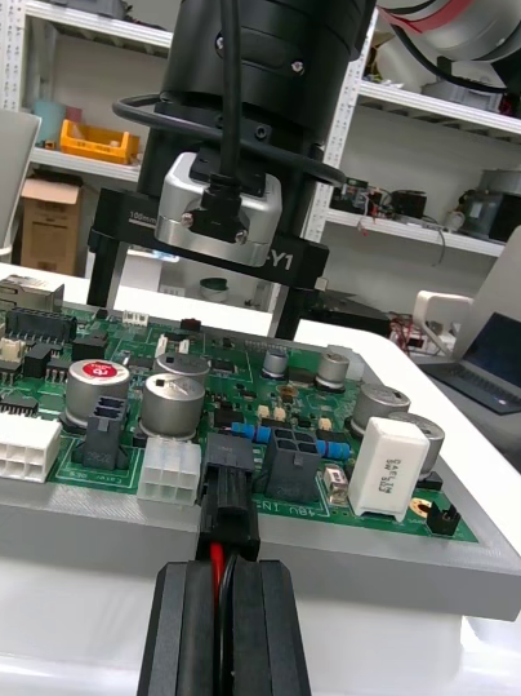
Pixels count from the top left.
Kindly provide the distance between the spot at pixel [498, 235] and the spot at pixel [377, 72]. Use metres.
Roughly 1.02m.
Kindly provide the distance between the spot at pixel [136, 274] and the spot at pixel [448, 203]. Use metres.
Roughly 1.78m.
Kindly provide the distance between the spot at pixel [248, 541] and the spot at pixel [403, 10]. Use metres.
Roughly 0.33m.
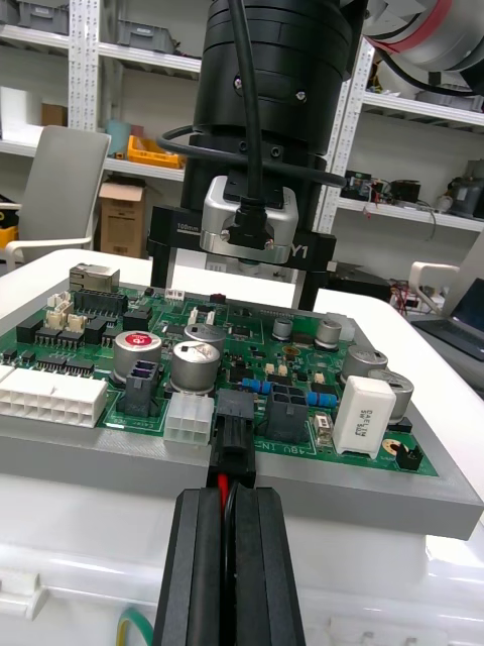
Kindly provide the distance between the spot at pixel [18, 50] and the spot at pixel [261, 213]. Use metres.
Roughly 2.76m.
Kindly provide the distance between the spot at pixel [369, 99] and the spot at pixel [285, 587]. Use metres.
Roughly 2.53m.
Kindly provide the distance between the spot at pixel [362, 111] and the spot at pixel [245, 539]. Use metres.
Roughly 2.90m.
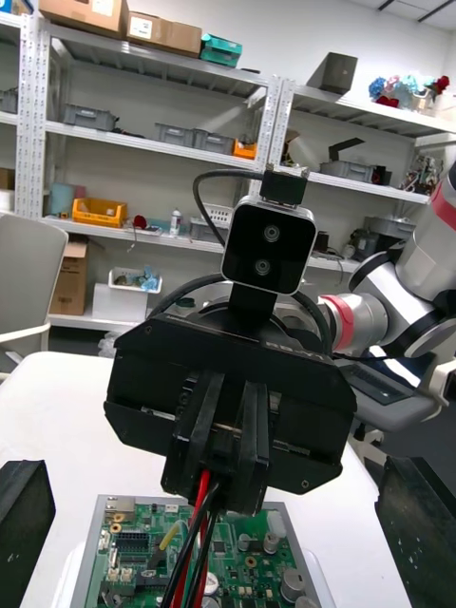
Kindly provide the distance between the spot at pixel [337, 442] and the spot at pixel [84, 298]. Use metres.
Roughly 2.48m.
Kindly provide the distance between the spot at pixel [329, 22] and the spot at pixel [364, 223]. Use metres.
Roughly 1.41m.
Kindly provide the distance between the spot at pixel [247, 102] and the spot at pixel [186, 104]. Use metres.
Roughly 0.42m.
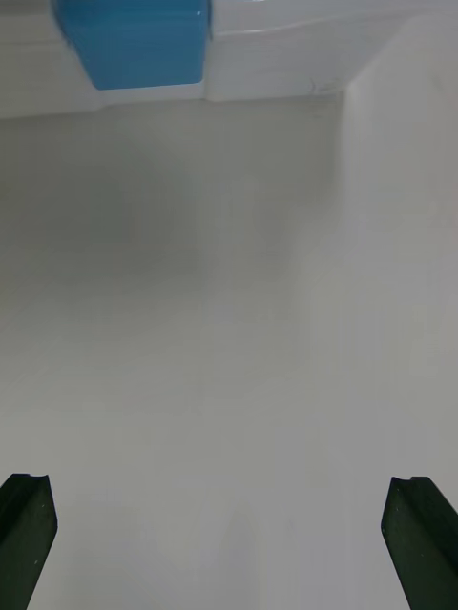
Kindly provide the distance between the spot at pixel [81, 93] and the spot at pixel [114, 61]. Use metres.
Roughly 0.06m.
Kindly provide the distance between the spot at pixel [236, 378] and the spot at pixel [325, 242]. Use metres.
Roughly 0.10m.
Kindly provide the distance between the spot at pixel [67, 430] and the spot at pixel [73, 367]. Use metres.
Roughly 0.04m.
